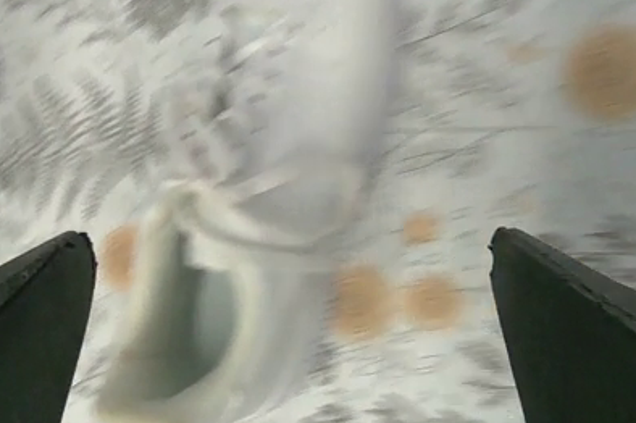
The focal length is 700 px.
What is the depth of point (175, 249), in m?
0.337
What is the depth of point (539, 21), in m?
0.350
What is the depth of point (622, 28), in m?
0.335
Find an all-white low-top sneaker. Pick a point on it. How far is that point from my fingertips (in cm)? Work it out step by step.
Where the fingertips would meet: pixel (290, 247), depth ≈ 14.9 cm
All-white low-top sneaker: pixel (275, 121), depth ≈ 33.8 cm
Forward = object depth - fingertip depth = 33.8 - 14.9 = 18.9 cm
Right of the fingertips ≈ -0.8 cm
Down from the fingertips ≈ -3.7 cm
Straight-line distance = √(forward² + right² + down²) = √(18.9² + (-0.8)² + (-3.7)²) = 19.3 cm
